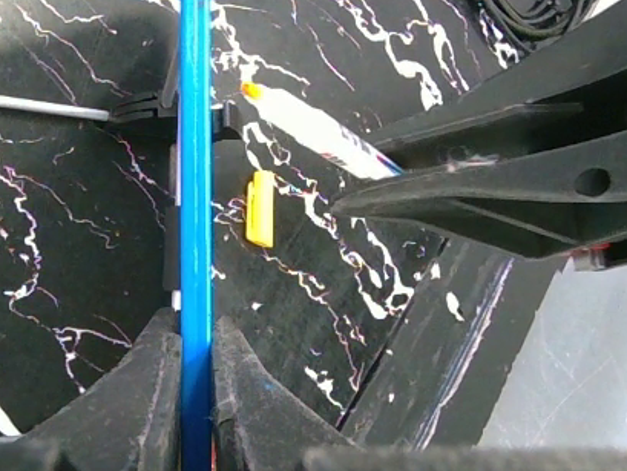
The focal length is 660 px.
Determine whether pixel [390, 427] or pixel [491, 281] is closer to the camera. Pixel [390, 427]
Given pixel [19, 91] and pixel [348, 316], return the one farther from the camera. Pixel [348, 316]
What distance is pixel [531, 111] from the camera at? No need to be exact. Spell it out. Twenty-one centimetres
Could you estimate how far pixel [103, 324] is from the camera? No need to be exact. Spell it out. Thirty-one centimetres
